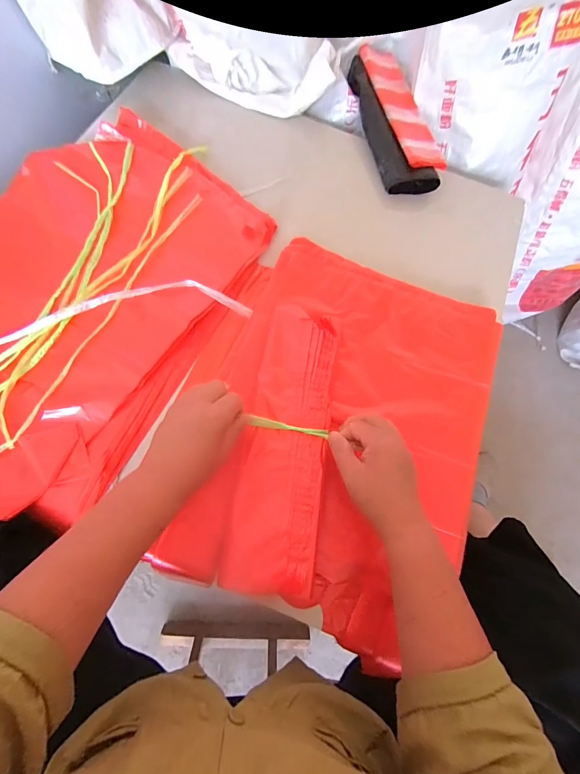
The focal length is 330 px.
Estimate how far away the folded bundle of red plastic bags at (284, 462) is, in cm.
41.8
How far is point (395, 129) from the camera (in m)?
0.594
